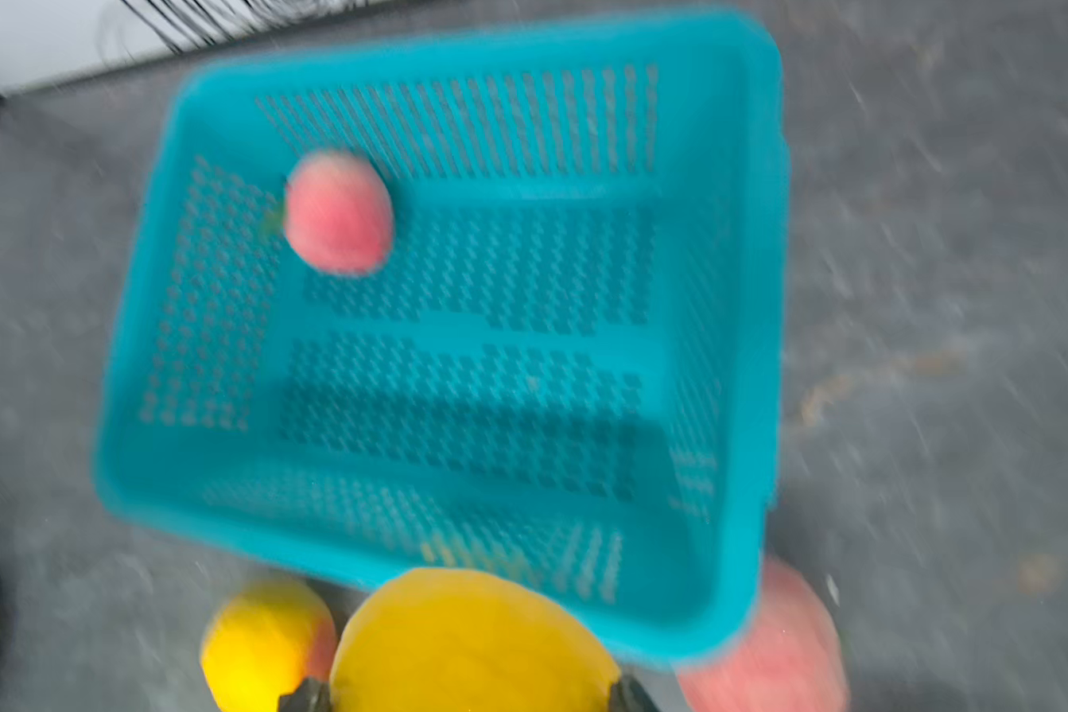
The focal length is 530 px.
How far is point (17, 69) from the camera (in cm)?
59.2
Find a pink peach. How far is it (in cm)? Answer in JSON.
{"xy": [339, 212], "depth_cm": 33.9}
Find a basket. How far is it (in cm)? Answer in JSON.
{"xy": [464, 404], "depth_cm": 35.4}
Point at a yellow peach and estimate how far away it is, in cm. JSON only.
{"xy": [464, 694], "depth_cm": 8.2}
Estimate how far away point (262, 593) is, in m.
0.32
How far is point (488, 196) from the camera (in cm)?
37.4
